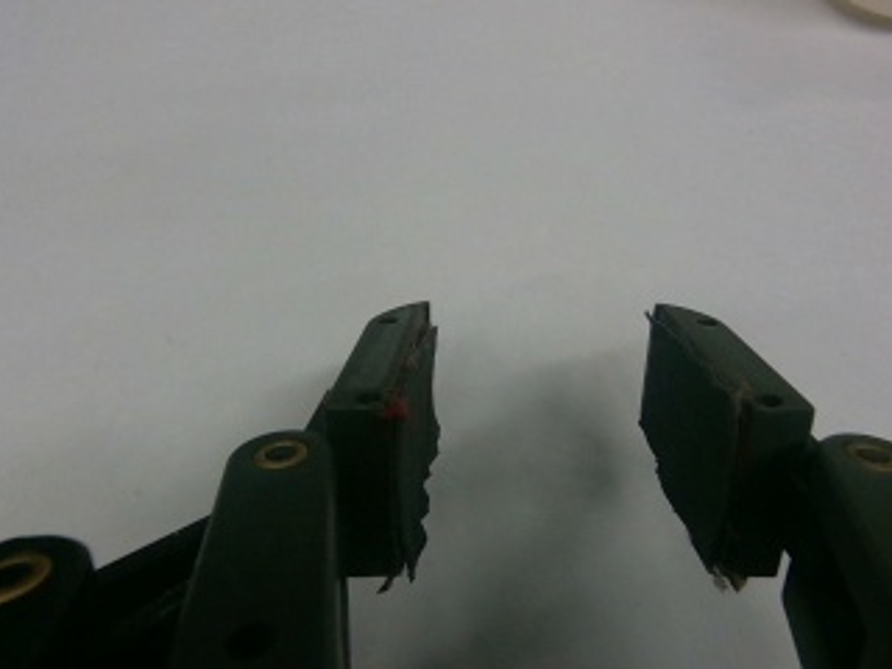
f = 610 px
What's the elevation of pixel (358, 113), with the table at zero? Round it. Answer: 0 cm
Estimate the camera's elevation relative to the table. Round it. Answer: 11 cm
